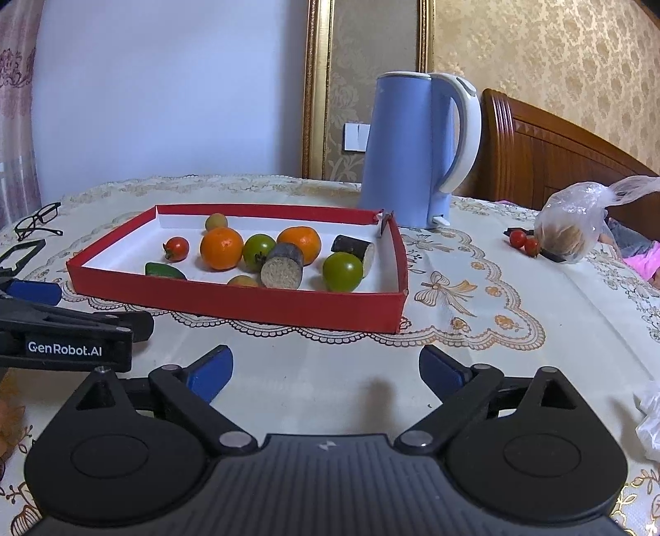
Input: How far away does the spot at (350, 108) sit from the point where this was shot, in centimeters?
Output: 86.1 centimeters.
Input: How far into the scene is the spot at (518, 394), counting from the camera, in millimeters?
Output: 79 millimeters.
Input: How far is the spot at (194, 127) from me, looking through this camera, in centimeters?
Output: 92.0 centimeters.
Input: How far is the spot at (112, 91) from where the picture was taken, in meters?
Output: 0.802 meters.
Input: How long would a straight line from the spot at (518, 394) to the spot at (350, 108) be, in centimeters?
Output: 96.2 centimeters.
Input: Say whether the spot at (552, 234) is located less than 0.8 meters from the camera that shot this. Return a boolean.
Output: True
